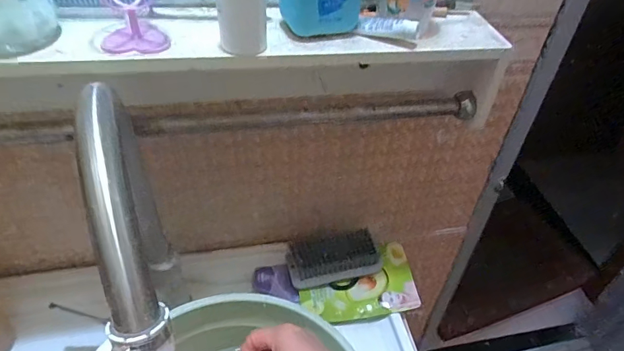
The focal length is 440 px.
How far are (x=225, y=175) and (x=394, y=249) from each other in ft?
0.925

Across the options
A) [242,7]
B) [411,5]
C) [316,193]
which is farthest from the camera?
[316,193]

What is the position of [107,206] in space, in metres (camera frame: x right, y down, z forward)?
(-0.106, 0.017, 0.235)

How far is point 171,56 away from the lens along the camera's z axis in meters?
0.352

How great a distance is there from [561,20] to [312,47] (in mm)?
328

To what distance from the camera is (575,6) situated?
49.2cm

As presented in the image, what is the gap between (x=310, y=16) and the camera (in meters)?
0.369

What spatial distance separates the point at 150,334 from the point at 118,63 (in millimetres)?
211

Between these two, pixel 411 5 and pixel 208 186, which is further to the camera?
pixel 208 186

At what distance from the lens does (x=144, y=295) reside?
23.9cm

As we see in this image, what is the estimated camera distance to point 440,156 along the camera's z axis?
2.014 ft

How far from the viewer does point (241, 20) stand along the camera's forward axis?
346mm

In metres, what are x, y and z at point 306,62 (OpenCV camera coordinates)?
(-0.004, -0.096, 0.378)

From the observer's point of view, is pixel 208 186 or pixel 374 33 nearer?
pixel 374 33

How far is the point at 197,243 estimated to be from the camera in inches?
25.39

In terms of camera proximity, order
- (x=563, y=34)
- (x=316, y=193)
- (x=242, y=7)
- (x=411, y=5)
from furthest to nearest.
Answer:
(x=316, y=193) → (x=563, y=34) → (x=411, y=5) → (x=242, y=7)

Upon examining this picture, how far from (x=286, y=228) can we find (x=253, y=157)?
145 millimetres

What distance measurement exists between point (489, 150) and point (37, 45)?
540 millimetres

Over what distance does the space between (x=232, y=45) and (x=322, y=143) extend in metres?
0.227

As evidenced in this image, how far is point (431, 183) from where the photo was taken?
0.650 metres

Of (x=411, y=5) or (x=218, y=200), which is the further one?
(x=218, y=200)

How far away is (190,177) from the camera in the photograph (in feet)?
1.826

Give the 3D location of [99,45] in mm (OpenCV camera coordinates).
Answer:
(-162, -99, 353)
